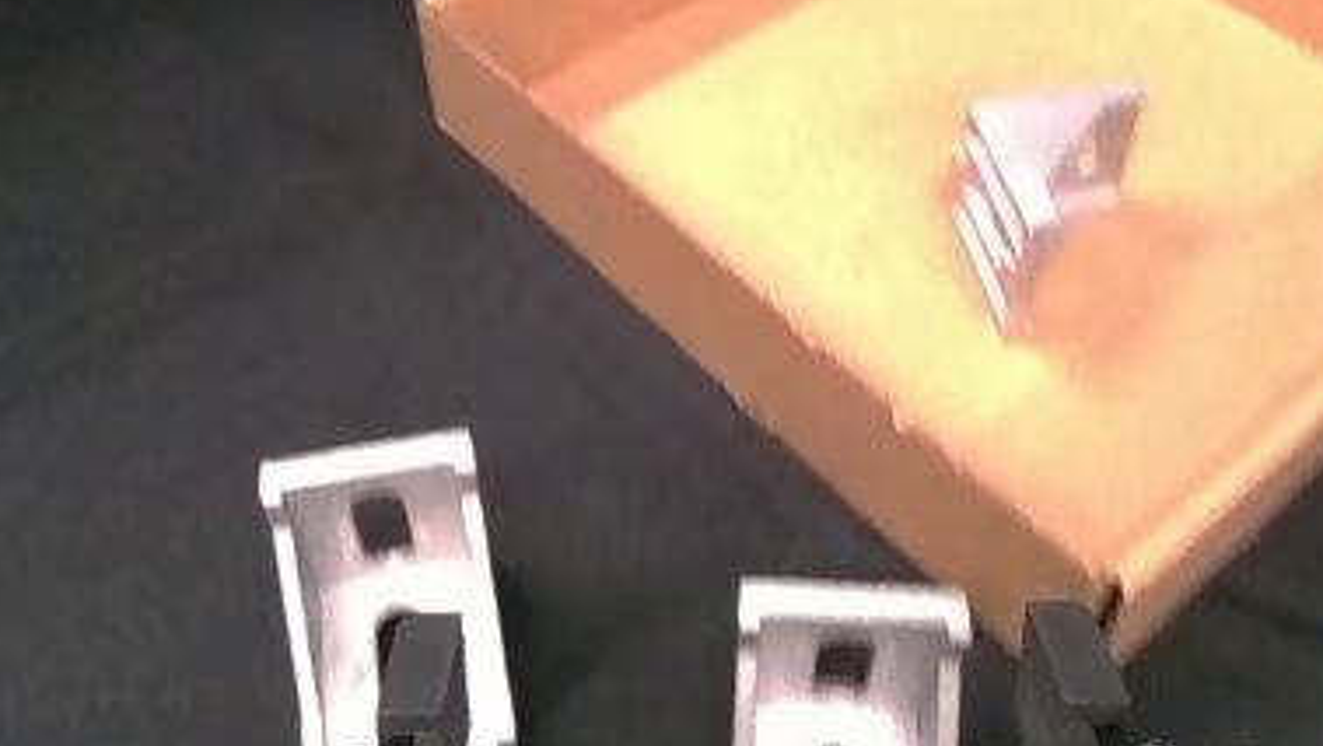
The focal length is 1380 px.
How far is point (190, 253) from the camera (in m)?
0.316
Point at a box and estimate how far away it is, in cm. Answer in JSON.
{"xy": [719, 71], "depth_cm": 36.3}
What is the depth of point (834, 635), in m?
0.216
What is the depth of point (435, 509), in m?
0.236
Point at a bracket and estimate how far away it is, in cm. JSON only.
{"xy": [376, 520], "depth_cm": 24.4}
